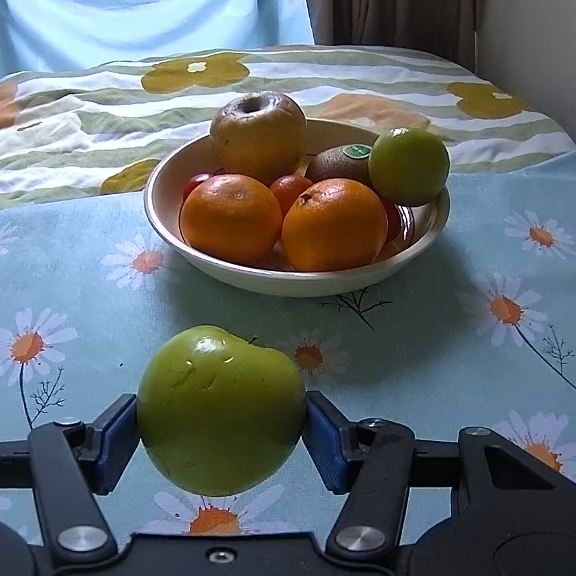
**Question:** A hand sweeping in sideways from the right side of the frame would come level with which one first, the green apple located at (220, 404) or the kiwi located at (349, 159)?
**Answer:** The kiwi.

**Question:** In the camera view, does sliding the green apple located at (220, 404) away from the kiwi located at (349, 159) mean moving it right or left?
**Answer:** Left.

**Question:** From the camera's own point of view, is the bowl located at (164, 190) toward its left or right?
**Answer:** Left.

